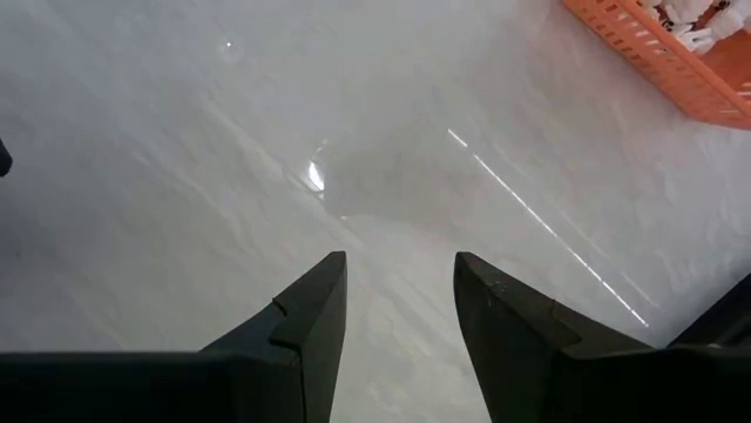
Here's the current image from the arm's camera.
Q1. Say whether the arm needs to shift left or right to align with the orange basket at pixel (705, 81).
A1. right

Q2. Estimate the distance between the camera and the orange basket. [inches]
A2. 7

Q3. From the wrist camera's point of view, how high or low is the orange basket relative to the gripper's aim? [inches]
A3. up: 2

